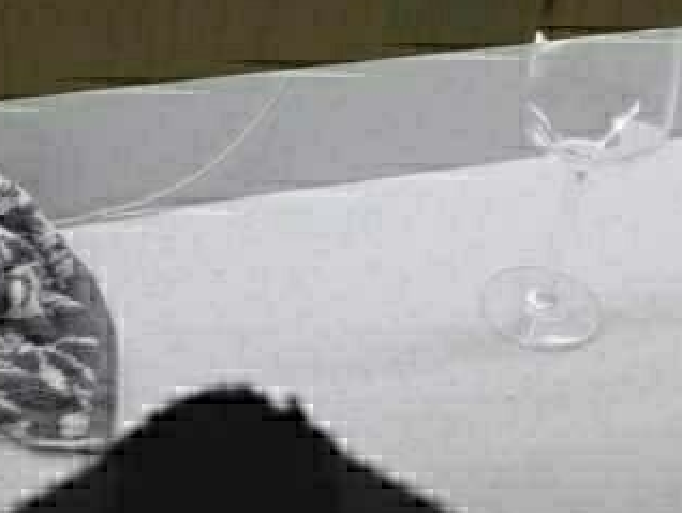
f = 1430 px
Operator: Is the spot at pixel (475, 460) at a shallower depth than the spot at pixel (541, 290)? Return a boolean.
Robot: True
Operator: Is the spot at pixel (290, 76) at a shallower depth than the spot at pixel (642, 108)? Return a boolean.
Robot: False
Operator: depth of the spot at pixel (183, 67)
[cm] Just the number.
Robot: 81.7
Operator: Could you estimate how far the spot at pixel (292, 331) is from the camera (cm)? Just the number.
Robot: 82.1
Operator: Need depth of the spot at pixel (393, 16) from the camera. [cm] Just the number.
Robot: 84.7
